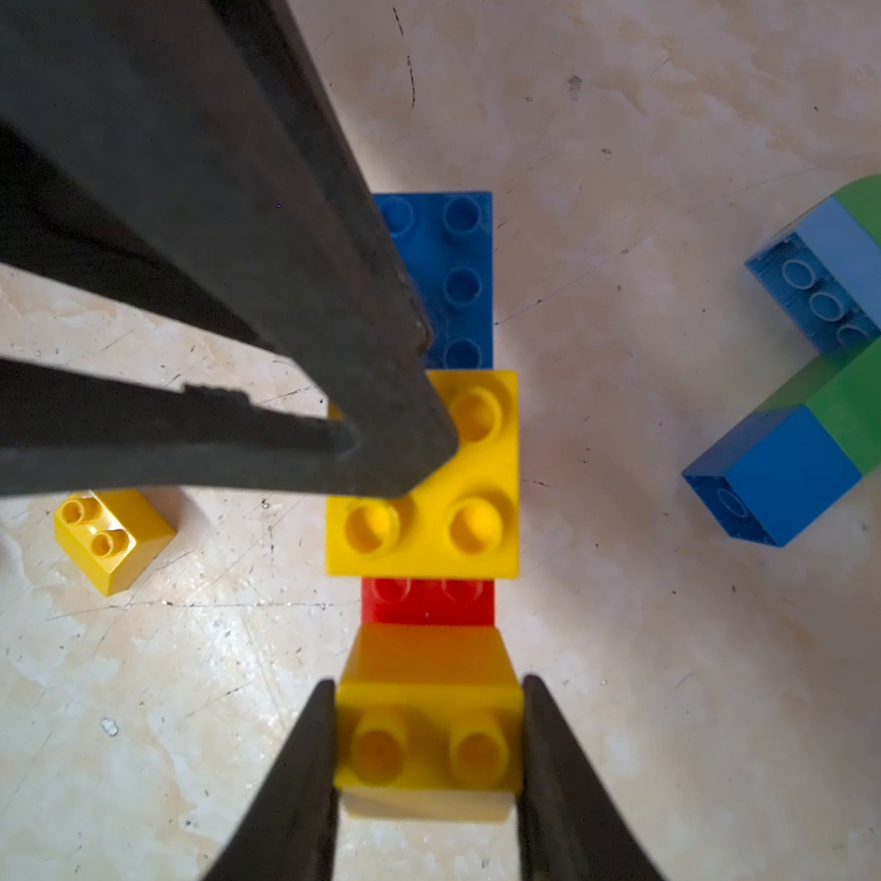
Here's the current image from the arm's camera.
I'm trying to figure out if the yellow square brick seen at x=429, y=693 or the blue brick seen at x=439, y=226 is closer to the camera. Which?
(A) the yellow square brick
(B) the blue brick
(A) the yellow square brick

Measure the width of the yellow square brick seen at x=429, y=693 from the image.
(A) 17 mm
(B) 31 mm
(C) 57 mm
(B) 31 mm

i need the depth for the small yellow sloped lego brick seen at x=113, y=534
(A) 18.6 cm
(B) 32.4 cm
(A) 18.6 cm

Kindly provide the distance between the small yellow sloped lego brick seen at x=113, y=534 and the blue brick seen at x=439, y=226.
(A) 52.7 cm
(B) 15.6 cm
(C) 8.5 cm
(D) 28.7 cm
(B) 15.6 cm

